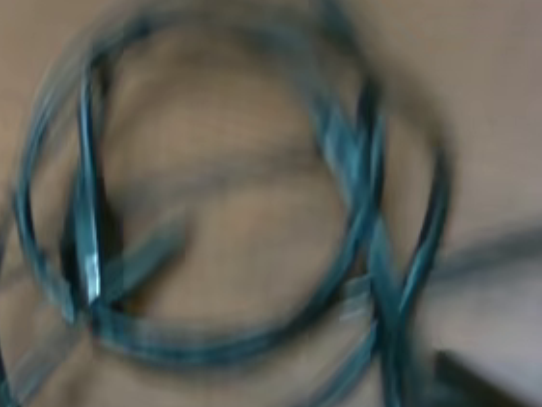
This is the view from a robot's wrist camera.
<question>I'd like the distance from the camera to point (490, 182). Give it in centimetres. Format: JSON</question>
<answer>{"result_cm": 16.8}</answer>
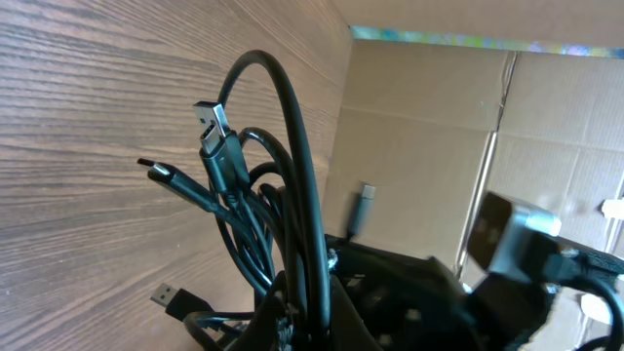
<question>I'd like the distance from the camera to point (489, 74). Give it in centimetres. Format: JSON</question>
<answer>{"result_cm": 84.5}</answer>
